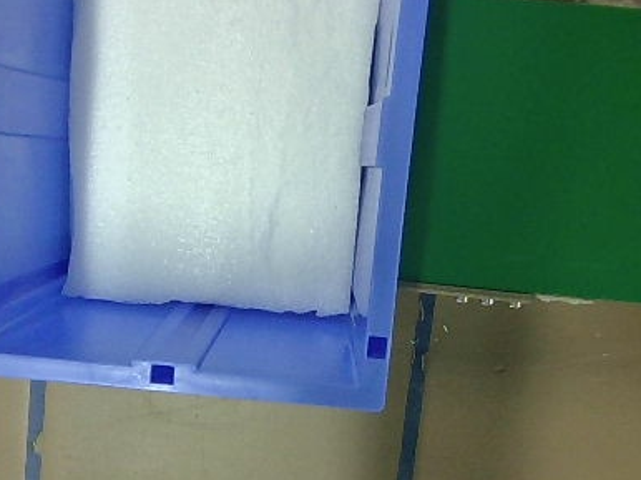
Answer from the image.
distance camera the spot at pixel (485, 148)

From the lens, the spot at pixel (485, 148) is about 39.7 centimeters away.

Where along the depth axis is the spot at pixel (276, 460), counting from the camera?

Looking through the camera, the spot at pixel (276, 460) is about 48.8 centimeters away.

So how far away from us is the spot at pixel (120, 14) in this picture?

As far as I can tell, the spot at pixel (120, 14) is 42.6 centimeters from the camera.

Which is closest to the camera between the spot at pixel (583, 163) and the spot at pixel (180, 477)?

For the spot at pixel (583, 163) versus the spot at pixel (180, 477), closer to the camera is the spot at pixel (583, 163).

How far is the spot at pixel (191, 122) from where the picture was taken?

The spot at pixel (191, 122) is at a depth of 43.3 centimeters.

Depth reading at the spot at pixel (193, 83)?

The range from the camera to the spot at pixel (193, 83) is 43.1 centimeters.

